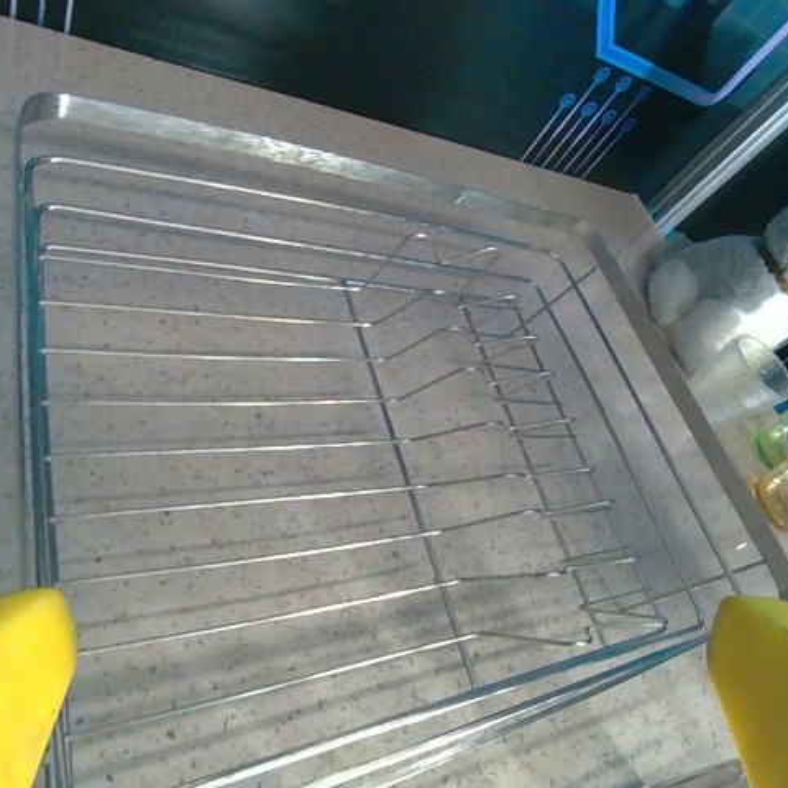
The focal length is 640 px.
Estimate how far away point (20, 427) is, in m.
0.316
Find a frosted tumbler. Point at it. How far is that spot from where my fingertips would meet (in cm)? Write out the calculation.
Where the fingertips would meet: at (387, 628), depth ≈ 9.3 cm
Frosted tumbler: at (742, 381), depth ≈ 59.9 cm
Forward = object depth - fingertip depth = 59.9 - 9.3 = 50.6 cm
Right of the fingertips ≈ 34.2 cm
Down from the fingertips ≈ -4.5 cm
Straight-line distance = sqrt(forward^2 + right^2 + down^2) = sqrt(50.6^2 + 34.2^2 + (-4.5)^2) = 61.2 cm
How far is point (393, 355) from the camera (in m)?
0.471
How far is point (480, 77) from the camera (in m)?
0.651
